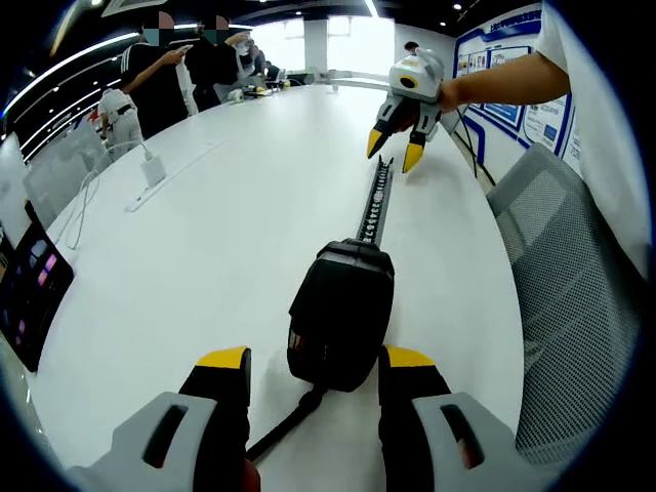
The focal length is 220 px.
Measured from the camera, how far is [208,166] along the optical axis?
1.171 ft

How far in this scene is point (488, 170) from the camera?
1.92 meters

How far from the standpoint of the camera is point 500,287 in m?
0.18

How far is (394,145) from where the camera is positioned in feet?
1.38

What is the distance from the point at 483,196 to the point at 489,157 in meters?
2.55

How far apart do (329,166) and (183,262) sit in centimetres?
25.9

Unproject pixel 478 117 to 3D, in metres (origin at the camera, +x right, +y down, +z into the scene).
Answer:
(2.128, -1.789, 1.949)

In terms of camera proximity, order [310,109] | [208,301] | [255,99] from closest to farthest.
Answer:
[208,301]
[310,109]
[255,99]

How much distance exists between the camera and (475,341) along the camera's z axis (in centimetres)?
14.3

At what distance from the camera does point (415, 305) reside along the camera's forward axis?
17.2cm

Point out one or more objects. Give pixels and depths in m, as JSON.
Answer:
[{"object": "case", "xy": [340, 313], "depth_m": 0.086}]

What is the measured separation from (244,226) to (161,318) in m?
0.14

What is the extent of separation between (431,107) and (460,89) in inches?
3.31

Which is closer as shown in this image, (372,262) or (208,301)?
(372,262)

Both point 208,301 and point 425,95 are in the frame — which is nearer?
point 208,301

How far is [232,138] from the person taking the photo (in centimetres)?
46.2

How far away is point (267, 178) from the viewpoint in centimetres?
31.1

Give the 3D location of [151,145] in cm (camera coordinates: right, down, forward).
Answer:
(-65.8, -40.1, 56.9)
